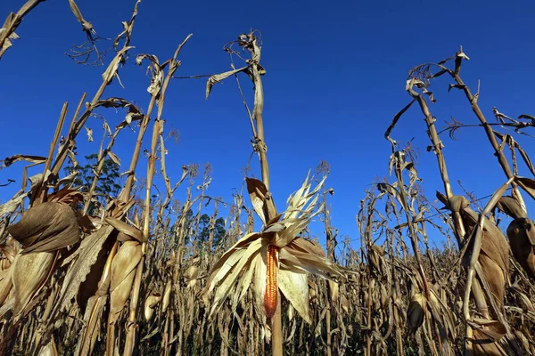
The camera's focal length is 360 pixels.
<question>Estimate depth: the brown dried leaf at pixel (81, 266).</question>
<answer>Around 82.6 cm.</answer>
